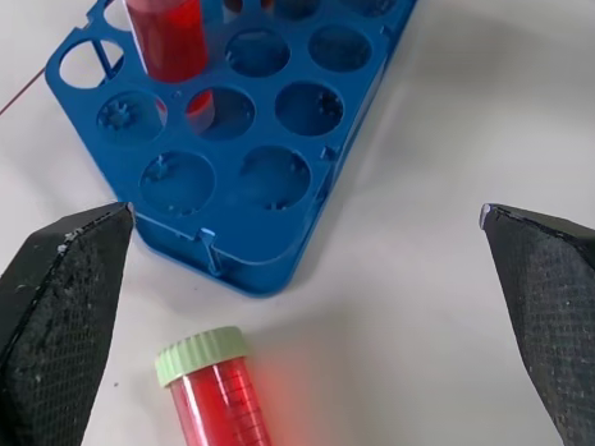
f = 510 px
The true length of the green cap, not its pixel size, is 31 millimeters.
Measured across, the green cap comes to 11 millimeters.
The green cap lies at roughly 170 millimeters from the camera.
